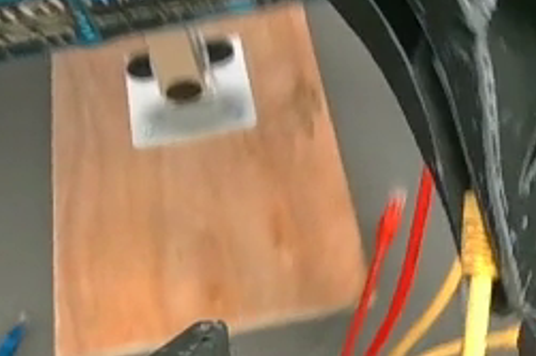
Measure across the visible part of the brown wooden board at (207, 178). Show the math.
True span ≈ 22.1 cm
Edges: (54, 210), (338, 152)
Apparent span = √((338 − 54)² + (210 − 152)²) = 290 px
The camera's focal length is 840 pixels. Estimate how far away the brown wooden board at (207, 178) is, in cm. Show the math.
Depth = focal length × true span ÷ apparent span = 840 × 22.1 ÷ 290 = 64.0 cm
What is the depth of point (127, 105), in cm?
68.2
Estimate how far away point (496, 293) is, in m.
0.23
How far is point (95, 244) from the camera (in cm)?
61.3
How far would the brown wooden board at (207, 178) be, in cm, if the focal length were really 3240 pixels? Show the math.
Depth = focal length × true span ÷ apparent span = 3240 × 22.1 ÷ 290 = 246.9 cm
